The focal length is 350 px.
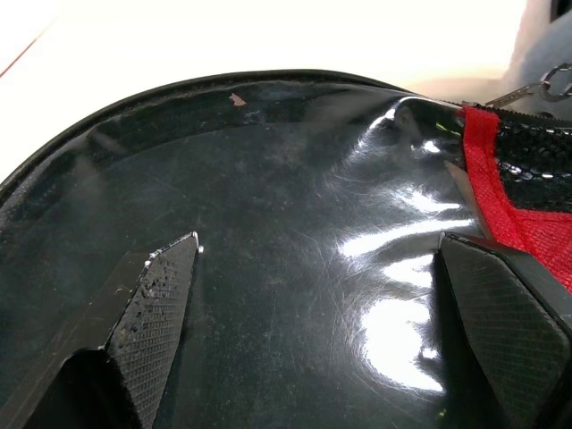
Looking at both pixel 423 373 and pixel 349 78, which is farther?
pixel 349 78

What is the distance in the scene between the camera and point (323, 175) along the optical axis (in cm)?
12.3

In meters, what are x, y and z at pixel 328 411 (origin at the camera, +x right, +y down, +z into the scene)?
(0.010, 0.047, 0.084)

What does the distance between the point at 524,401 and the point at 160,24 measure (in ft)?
0.801

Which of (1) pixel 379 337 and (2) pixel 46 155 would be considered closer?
(1) pixel 379 337

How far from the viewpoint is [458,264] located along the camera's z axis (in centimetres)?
9.1

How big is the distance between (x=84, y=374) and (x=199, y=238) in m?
0.058

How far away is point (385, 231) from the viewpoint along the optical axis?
11.0 cm

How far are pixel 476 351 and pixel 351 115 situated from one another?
0.090 m

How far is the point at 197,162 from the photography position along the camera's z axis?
12.9 centimetres

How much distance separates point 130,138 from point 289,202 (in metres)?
0.066

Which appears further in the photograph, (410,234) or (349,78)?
(349,78)

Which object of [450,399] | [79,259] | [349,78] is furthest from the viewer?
[349,78]

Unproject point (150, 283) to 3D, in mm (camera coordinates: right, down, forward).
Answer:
(-28, 14, 73)

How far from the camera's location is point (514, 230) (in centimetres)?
10.5

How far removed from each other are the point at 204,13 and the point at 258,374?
0.726 ft

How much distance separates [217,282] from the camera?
0.102m

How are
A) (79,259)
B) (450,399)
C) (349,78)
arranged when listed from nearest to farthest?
(450,399)
(79,259)
(349,78)

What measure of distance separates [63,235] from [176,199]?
0.121ft

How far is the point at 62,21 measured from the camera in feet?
0.705

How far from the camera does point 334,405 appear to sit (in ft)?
0.277

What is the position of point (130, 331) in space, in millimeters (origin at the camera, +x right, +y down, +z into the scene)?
(-28, 21, 63)

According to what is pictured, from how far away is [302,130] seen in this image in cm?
13.6
